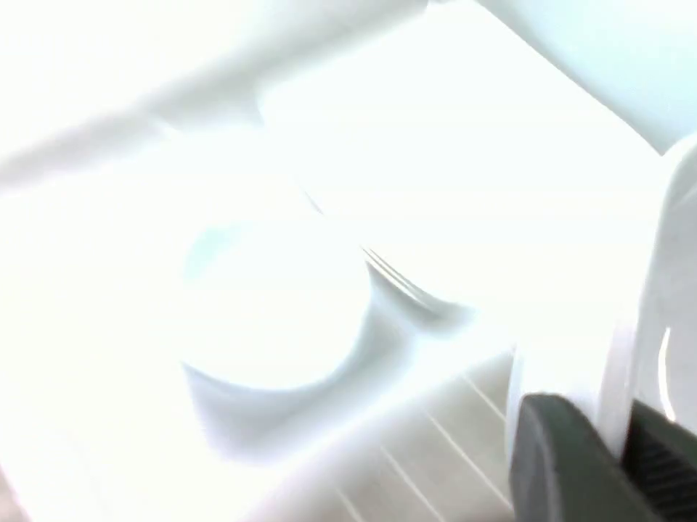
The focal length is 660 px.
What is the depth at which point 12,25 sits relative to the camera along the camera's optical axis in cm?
47.4

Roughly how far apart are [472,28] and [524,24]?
0.044m

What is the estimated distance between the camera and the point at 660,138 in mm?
514

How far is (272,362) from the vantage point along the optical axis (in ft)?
1.268

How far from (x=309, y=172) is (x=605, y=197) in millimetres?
221

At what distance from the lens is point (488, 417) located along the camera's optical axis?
427mm

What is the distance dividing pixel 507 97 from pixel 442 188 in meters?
0.114

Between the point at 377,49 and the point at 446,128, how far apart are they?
99 millimetres

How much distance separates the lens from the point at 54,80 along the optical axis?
0.514 m

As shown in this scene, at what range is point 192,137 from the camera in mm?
537

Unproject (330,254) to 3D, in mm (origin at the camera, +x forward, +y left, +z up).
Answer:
(412, 11, 4)

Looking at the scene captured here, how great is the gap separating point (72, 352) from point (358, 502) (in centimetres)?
20.6

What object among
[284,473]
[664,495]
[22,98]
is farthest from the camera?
[22,98]

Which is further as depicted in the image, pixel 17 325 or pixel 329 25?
pixel 329 25

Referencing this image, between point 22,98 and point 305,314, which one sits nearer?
point 305,314

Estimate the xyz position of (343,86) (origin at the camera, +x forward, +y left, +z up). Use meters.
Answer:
(0.544, 0.004, 0.143)

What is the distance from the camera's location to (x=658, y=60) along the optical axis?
0.488 metres

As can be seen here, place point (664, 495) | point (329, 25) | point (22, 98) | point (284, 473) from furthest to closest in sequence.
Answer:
1. point (329, 25)
2. point (22, 98)
3. point (284, 473)
4. point (664, 495)

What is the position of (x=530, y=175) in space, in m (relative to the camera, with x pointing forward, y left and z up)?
(0.510, -0.139, 0.066)

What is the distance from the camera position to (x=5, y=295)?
446mm

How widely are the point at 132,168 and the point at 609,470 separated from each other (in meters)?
0.484

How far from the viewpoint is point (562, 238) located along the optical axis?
47.5cm

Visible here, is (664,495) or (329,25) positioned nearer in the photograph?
(664,495)
